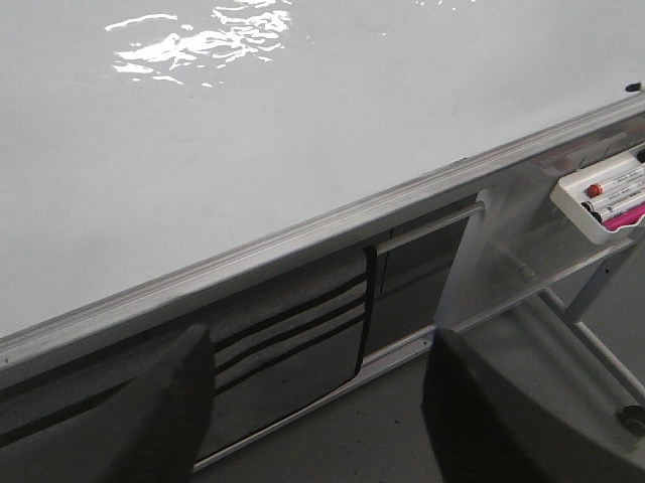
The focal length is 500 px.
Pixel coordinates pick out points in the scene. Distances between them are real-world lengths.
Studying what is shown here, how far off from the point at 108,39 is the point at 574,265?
2.670 feet

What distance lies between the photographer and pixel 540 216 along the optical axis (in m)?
0.621

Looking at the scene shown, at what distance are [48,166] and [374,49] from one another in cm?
21.7

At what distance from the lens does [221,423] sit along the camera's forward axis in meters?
0.565

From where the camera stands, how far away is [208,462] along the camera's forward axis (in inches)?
25.38

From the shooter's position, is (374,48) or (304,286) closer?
(374,48)

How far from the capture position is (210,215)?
32.5cm

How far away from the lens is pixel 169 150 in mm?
303

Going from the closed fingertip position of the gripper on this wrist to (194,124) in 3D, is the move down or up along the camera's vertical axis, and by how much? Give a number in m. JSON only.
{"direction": "up", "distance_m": 0.093}

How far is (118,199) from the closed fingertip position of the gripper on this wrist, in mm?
224

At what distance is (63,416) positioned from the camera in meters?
0.415

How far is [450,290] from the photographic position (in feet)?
2.164

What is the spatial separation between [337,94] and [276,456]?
35.61 inches

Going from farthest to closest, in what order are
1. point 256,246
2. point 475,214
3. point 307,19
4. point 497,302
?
point 497,302 → point 475,214 → point 256,246 → point 307,19

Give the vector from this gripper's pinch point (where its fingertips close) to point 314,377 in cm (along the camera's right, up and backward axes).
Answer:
(-0.9, -15.8, -49.0)

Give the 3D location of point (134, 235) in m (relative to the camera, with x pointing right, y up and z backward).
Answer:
(-0.116, -0.009, -0.308)

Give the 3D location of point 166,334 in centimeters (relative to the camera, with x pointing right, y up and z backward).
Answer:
(-12.9, -9.3, -41.2)

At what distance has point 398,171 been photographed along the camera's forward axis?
376 millimetres

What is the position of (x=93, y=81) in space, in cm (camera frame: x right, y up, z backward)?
(-12.8, 7.8, -27.8)

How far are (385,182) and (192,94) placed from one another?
6.01 inches

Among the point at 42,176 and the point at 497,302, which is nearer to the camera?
the point at 42,176

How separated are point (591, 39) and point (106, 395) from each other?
19.80 inches

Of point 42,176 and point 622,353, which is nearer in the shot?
point 42,176

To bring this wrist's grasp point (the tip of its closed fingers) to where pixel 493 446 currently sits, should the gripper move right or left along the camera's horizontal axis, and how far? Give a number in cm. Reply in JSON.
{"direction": "right", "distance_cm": 2.7}

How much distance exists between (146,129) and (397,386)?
98.8 centimetres

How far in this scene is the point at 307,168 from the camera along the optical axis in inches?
13.58

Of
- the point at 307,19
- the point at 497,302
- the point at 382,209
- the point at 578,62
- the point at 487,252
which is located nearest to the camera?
the point at 307,19
